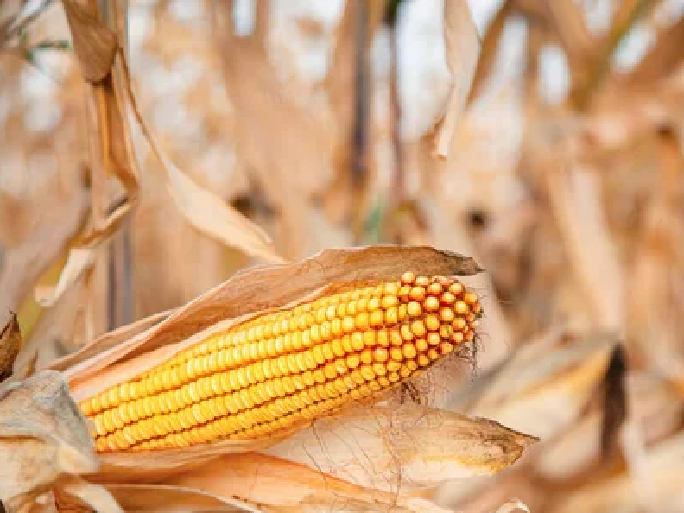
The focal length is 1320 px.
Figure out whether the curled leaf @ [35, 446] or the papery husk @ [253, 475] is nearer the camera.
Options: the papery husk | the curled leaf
the curled leaf
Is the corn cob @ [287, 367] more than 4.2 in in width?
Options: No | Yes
No
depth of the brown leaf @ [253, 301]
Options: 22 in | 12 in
22 in
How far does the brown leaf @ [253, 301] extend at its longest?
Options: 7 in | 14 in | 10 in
7 in
